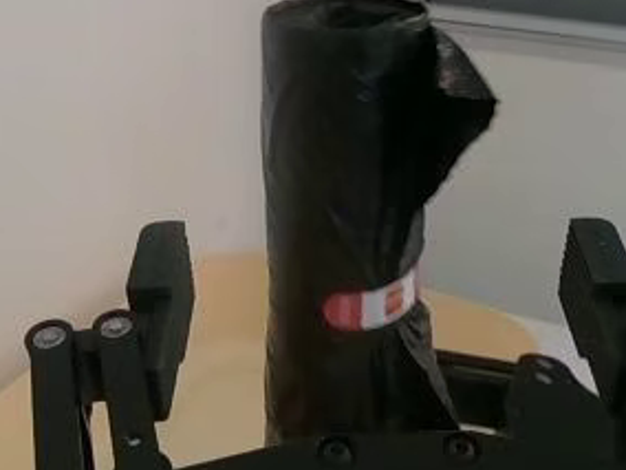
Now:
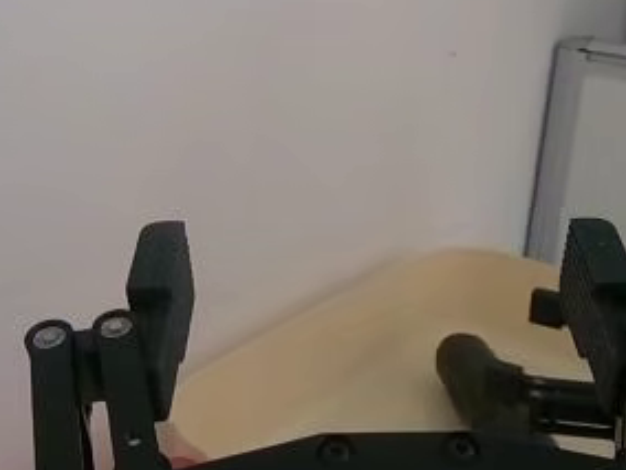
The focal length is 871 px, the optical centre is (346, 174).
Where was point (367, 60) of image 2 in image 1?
[72, 40]
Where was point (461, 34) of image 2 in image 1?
out of view
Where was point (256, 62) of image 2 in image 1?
out of view
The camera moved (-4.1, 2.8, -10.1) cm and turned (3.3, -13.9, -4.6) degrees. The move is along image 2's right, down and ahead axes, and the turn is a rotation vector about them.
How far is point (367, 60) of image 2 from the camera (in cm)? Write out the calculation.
Same point in image 1: (72, 40)
Lens distortion: small
Without the rotation = (72, 40) rotated by (-3.3, 13.9, 4.6) degrees = (302, 84)
Shift in x = 302 - 367 = -65 px
Pixels from centre = 302 - 346 = -44 px
Depth = (focal length * move right - pixels from centre * move ahead) / shift = (871 * (-4.1) - (-44) * (-10.1)) / (-65) = (-3571.1 - 444.4) / (-65) = -4015.5 / (-65) = 61.8 cm
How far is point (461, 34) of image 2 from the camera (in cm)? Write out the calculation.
Same point in image 1: out of view, so can't triangulate
Estimated depth: about 73.7 cm
